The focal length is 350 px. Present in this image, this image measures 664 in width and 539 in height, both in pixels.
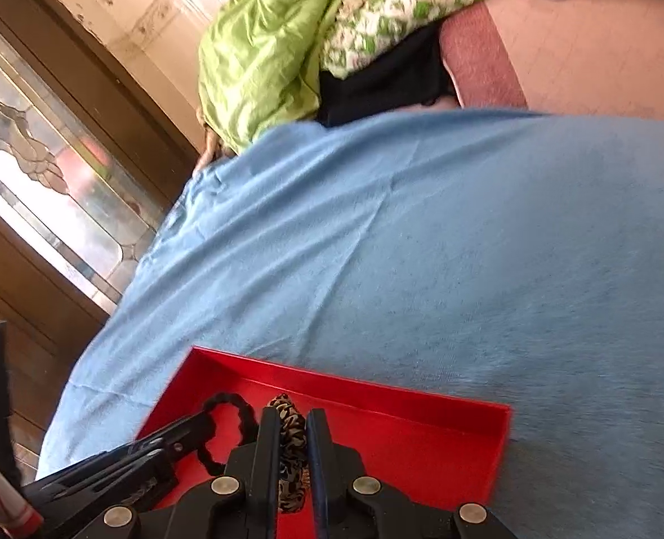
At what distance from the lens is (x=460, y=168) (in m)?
0.337

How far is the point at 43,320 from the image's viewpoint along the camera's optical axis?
0.659 meters

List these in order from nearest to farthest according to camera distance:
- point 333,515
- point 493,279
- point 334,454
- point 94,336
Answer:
point 333,515 → point 334,454 → point 493,279 → point 94,336

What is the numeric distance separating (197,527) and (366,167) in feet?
1.341

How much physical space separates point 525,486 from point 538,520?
0.063ft

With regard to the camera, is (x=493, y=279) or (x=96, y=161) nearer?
(x=493, y=279)

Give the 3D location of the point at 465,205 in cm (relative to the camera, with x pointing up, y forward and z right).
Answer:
(6.1, 29.2, 12.0)

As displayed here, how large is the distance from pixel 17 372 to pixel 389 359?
93.0 cm

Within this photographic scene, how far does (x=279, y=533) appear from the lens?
147 mm

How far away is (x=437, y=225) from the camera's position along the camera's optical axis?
28.8 cm

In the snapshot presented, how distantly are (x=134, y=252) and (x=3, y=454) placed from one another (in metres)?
0.973

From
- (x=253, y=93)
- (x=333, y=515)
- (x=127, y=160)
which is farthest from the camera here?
(x=127, y=160)

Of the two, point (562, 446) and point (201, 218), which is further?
point (201, 218)

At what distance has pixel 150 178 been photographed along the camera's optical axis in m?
0.950

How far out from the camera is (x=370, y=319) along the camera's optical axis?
245 mm

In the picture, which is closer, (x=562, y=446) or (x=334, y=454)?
(x=334, y=454)

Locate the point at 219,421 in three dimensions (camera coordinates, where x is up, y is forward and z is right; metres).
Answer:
(-0.111, 0.227, -0.082)

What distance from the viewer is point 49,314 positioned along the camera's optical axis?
2.214ft

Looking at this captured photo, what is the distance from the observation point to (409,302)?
241 mm

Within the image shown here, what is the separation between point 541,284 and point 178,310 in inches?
14.24

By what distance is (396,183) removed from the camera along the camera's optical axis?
14.32 inches

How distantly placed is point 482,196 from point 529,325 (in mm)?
145

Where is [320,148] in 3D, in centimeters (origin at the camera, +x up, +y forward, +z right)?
(16.7, 45.3, -1.2)
